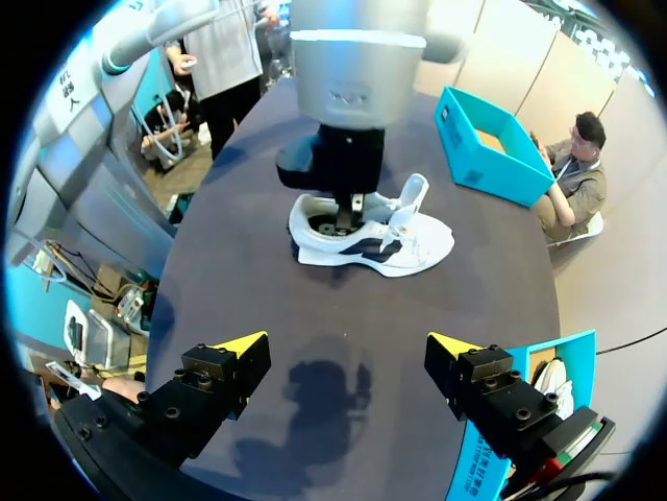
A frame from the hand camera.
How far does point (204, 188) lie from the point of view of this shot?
44 centimetres

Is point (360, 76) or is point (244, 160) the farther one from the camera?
point (244, 160)

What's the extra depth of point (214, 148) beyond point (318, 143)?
71 centimetres

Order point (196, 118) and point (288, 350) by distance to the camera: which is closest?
point (288, 350)

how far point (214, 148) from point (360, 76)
114 centimetres

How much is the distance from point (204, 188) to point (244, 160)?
13 centimetres

